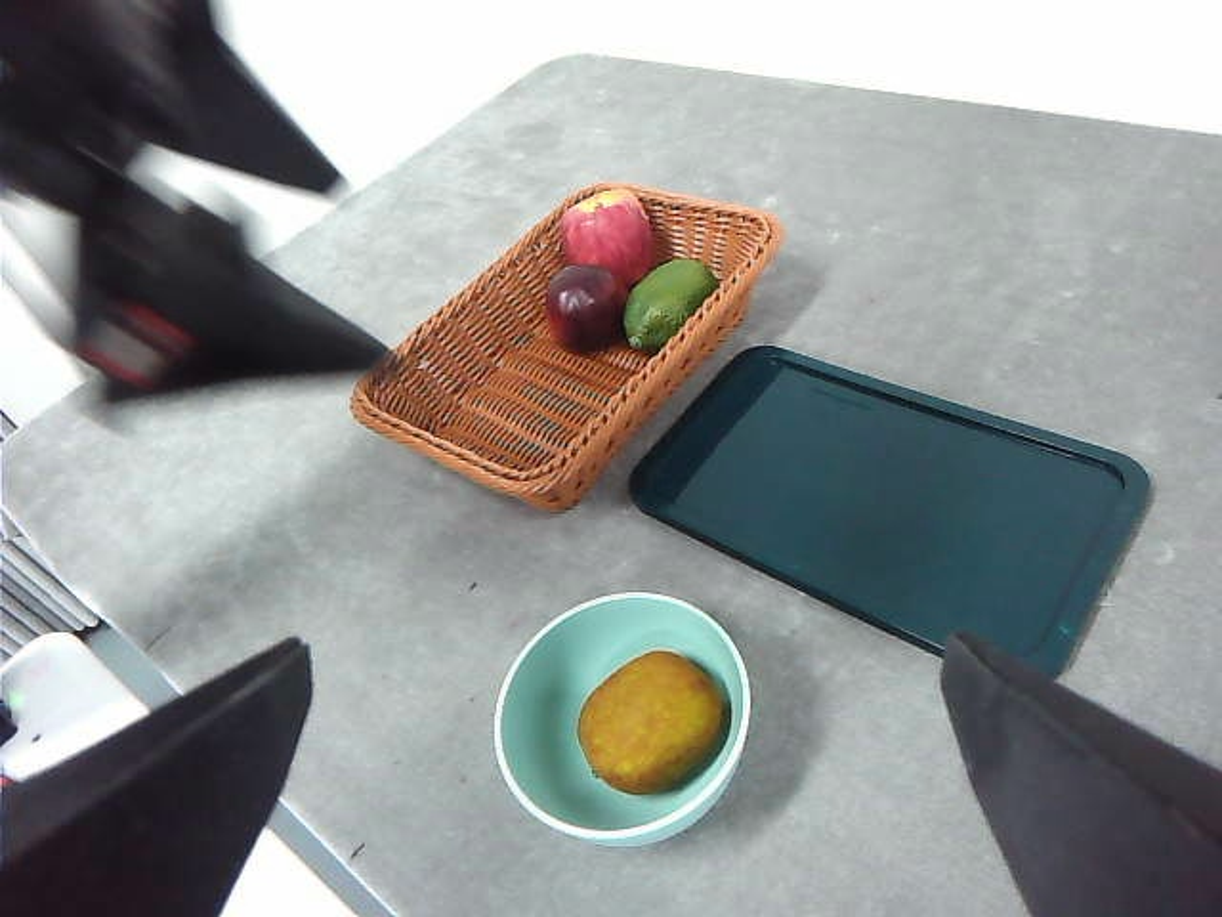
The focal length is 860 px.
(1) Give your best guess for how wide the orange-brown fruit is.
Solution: 7.1 cm
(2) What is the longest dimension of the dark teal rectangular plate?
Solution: 27.1 cm
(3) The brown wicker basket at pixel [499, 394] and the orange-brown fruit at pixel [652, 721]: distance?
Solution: 30.2 cm
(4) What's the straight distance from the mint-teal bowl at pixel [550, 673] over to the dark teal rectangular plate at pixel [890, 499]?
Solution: 22.0 cm
